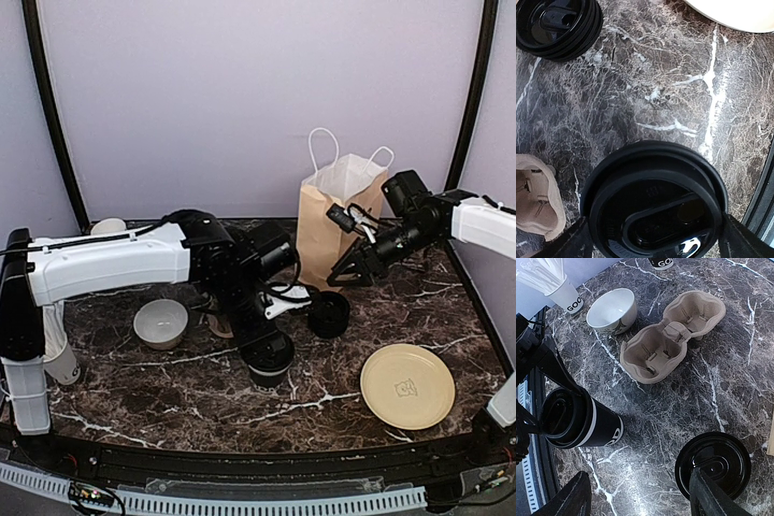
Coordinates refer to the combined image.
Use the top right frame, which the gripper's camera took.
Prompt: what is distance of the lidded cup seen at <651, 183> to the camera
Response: 9 cm

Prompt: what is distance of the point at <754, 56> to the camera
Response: 20 cm

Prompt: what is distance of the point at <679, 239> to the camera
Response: 9 cm

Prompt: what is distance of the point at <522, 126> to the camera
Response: 21 cm

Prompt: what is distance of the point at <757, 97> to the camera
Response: 20 cm

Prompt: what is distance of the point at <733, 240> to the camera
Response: 7 cm

